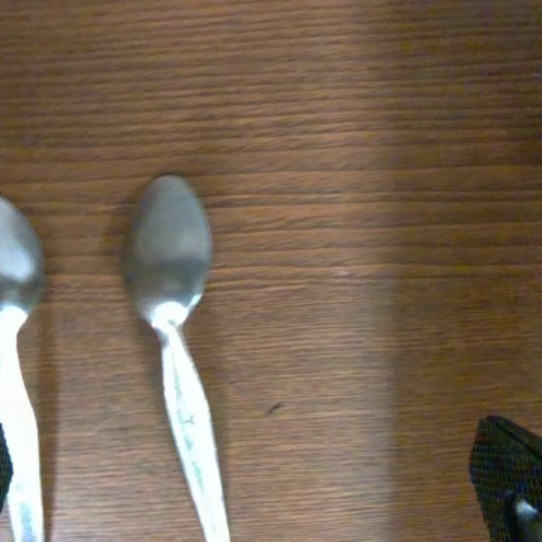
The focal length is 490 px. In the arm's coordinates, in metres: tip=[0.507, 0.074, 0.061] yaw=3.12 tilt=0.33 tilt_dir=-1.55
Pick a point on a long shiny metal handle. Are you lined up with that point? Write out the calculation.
Long shiny metal handle: at (187, 405)
Spot straight below the gripper: (243, 350)
Gap right in the image ≈ -0.017 m
Gap up in the image ≈ -0.015 m
Image right, in the arm's axes = (cos(yaw), sin(yaw)) = (cos(3.12), sin(3.12)) = (-1.000, 0.022)
Image up, in the arm's axes = (-sin(yaw), cos(yaw)) = (-0.022, -1.000)
Move = gap right · image right + gap up · image up = -0.017 · (-1.000, 0.022) + (-0.015) · (-0.022, -1.000) = (0.017, 0.015) m
Goal = tip + move = (0.507, 0.074) + (0.017, 0.015) = (0.524, 0.089) m
Distance to move = √(0.017² + 0.015²) = 0.023 m
Lined up (within 0.02 m)? 0.023 ≥ 0.02, so no
